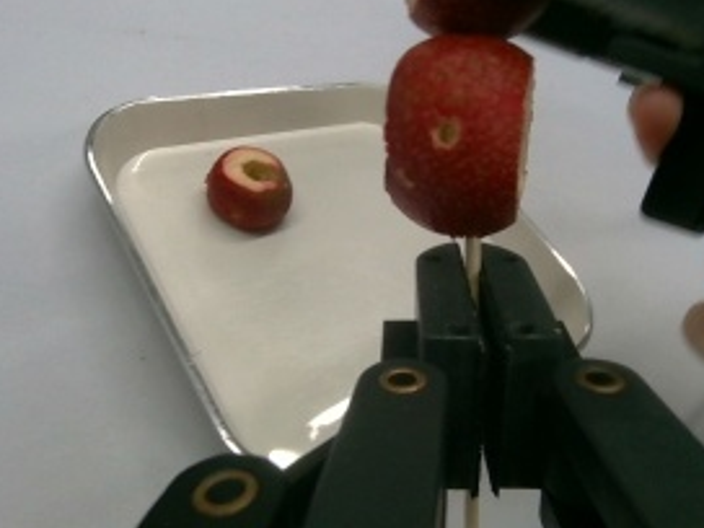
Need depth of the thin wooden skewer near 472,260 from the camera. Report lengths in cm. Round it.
about 9 cm
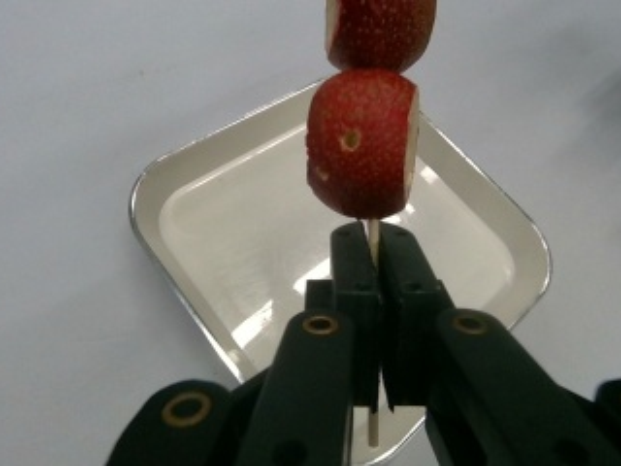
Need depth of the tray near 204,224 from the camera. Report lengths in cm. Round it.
about 19 cm
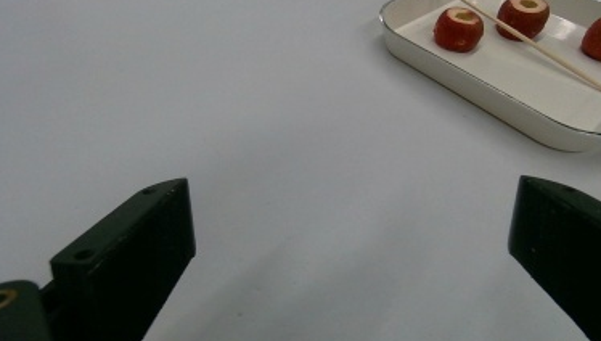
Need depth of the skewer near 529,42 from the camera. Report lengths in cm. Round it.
about 21 cm
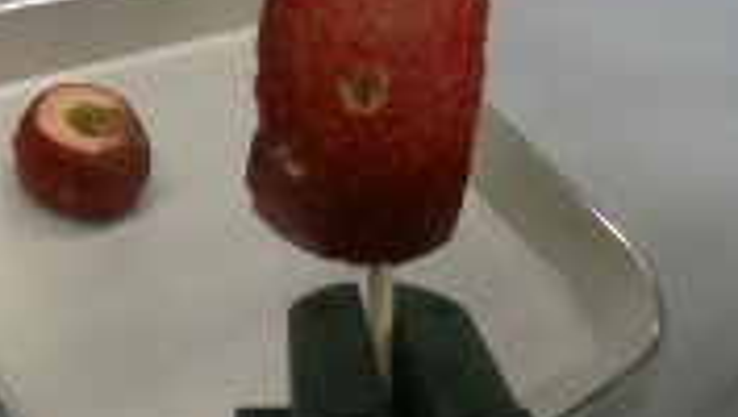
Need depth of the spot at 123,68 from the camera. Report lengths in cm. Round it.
about 23 cm
